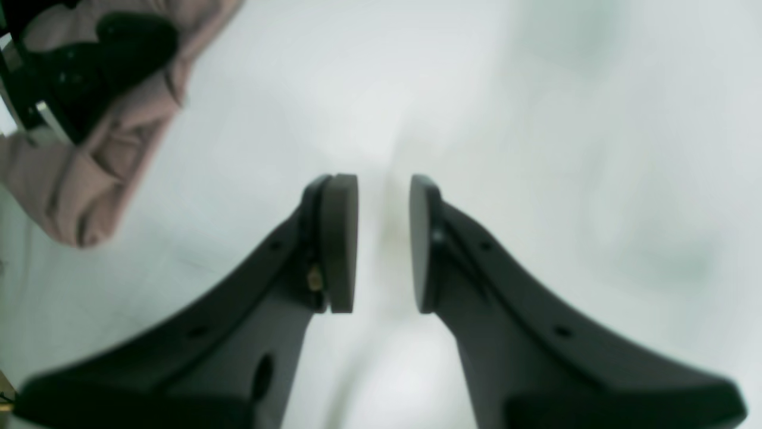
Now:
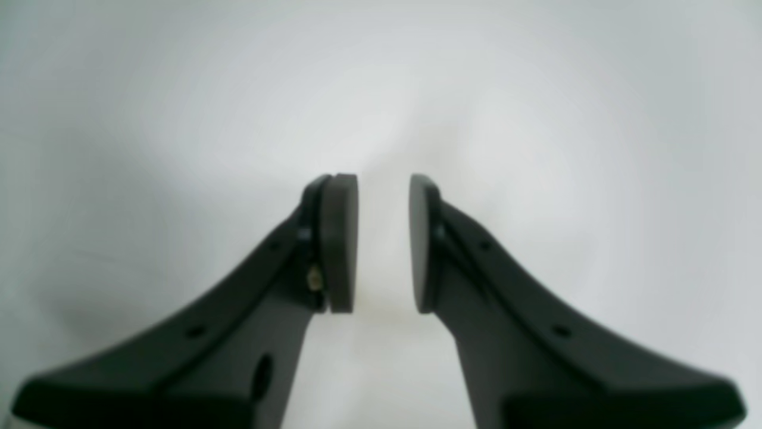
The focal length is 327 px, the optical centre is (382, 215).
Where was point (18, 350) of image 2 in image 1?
hidden
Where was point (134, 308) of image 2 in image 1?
hidden
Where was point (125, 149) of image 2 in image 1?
[202, 172]
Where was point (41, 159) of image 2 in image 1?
[141, 187]
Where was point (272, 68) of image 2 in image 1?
[324, 61]
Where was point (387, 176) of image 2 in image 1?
[461, 182]
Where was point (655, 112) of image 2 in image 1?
out of view
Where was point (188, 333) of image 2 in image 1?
on the gripper
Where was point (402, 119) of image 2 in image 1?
[478, 105]
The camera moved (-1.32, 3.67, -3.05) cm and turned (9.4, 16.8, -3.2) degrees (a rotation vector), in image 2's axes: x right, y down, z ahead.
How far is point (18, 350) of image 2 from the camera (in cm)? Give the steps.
In image 1: hidden, so can't triangulate
Depth by eye ~ 16.6 cm
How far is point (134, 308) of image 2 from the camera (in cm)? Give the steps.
In image 1: hidden, so can't triangulate
Depth by eye ~ 17.4 cm
